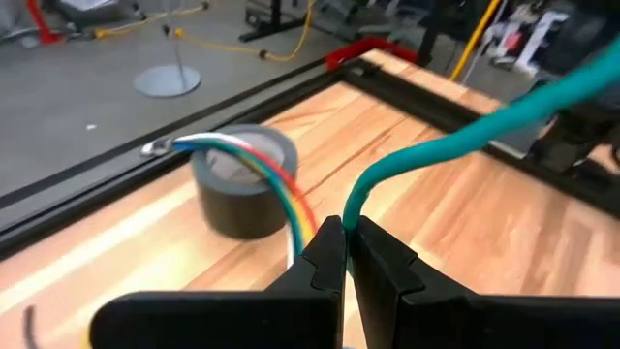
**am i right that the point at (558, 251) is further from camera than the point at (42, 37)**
no

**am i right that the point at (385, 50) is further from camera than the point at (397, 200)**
yes

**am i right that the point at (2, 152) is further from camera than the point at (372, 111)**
yes

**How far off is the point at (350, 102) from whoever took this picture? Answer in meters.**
Estimated at 0.545 m.

